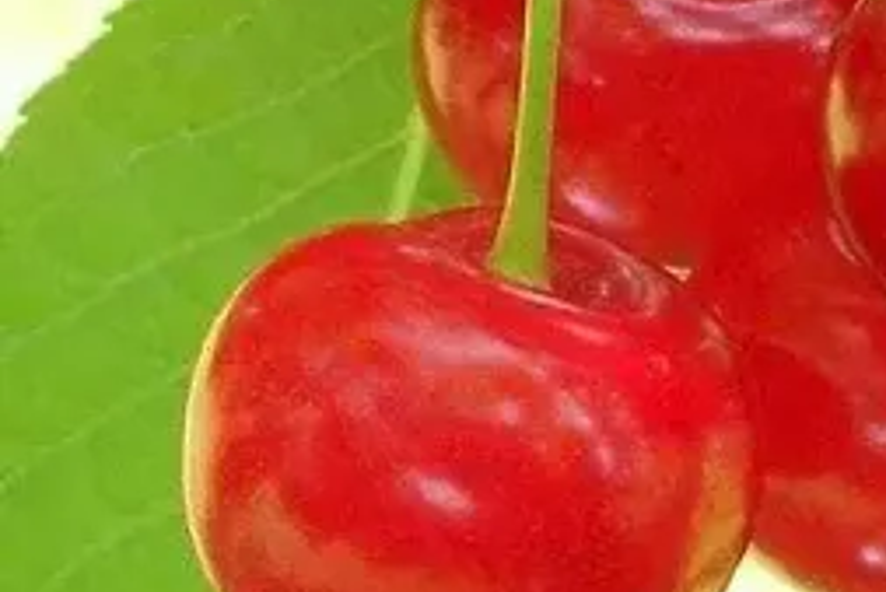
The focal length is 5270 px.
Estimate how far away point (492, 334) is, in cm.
19.2
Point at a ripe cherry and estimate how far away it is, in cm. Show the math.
Position in the image: (467, 474)
Opposite edges: (187, 425), (747, 530)
Size in the image = √((747 − 187)² + (530 − 425)²) = 570 px
Actual size ≈ 2.1 cm
Distance from the camera = focal length × actual size ÷ size in the image = 5270 × 2.1 ÷ 570 = 19.4 cm
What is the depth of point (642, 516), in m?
0.192
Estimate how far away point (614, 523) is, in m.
0.192
